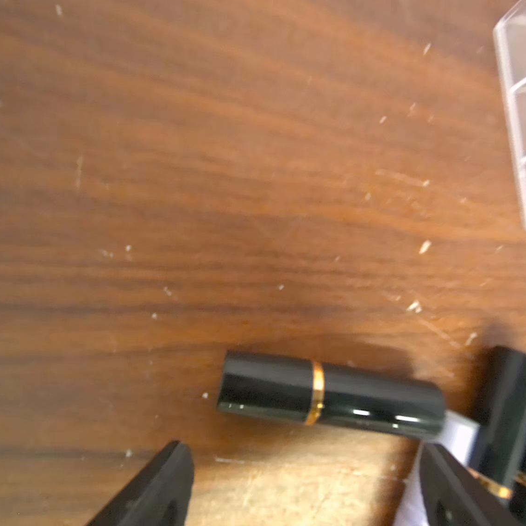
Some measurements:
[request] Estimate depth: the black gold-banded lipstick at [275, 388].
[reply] 103 millimeters.
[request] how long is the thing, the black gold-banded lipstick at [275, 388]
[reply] 80 millimeters, roughly.
